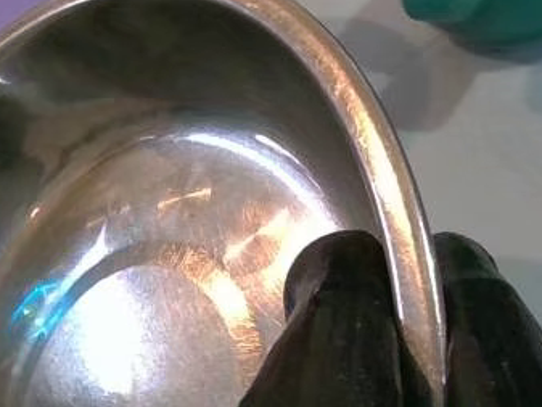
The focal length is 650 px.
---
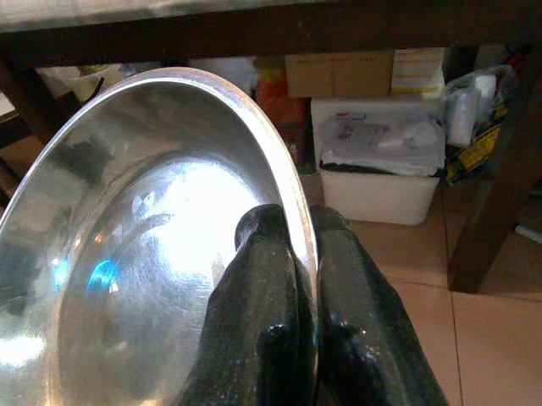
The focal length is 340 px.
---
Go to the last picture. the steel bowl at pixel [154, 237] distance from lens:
15.0 cm
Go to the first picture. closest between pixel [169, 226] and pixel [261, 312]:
Pixel [261, 312]
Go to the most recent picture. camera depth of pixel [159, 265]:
14.4 cm
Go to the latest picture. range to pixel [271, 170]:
8.3 cm
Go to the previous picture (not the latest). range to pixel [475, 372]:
6.2 cm
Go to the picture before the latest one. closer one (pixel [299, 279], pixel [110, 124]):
Pixel [299, 279]
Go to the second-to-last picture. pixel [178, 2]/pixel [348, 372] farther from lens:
Pixel [178, 2]
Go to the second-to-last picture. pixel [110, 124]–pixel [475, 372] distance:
11.6 cm
